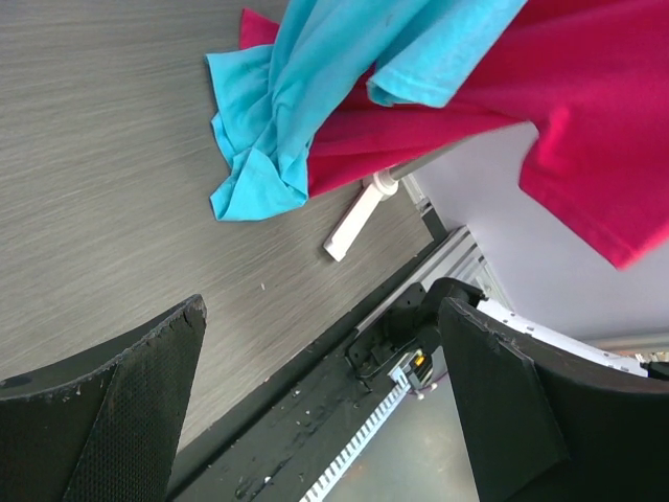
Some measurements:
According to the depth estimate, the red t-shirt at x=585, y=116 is 33 centimeters from the camera.
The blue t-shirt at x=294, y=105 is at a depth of 49 centimeters.
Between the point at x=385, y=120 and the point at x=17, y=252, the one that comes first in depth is the point at x=17, y=252.
